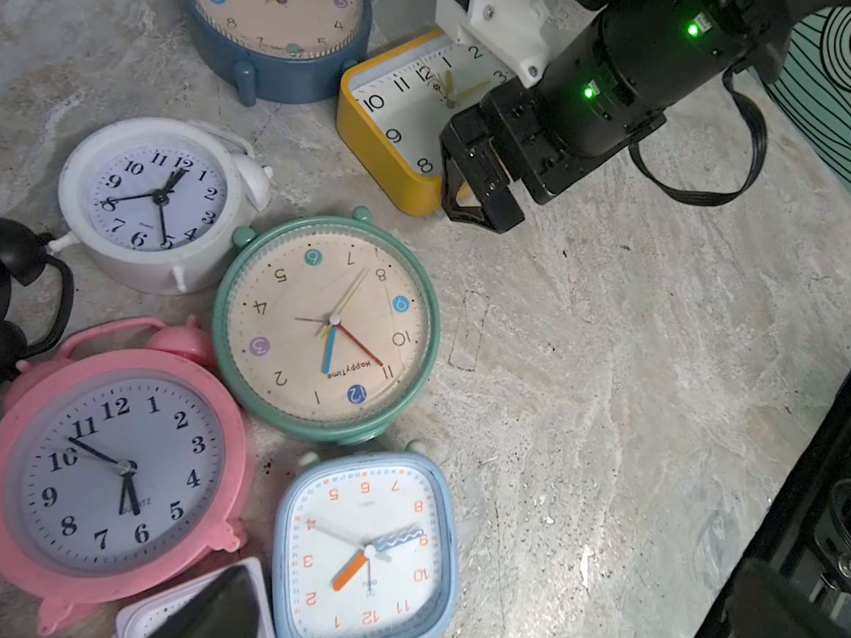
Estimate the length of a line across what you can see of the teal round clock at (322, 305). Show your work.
Real size ≈ 12.6 cm
Edge pixels: (307, 218), (348, 443)
Apparent size = √((348 − 307)² + (443 − 218)²) = 229 px
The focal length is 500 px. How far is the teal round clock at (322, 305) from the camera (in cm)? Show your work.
Depth = focal length × real size ÷ apparent size = 500 × 12.6 ÷ 229 = 27.5 cm
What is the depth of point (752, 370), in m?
0.41
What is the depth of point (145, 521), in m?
0.23
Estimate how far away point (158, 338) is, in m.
0.27
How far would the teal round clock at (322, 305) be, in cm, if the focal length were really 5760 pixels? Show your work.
Depth = focal length × real size ÷ apparent size = 5760 × 12.6 ÷ 229 = 316.9 cm
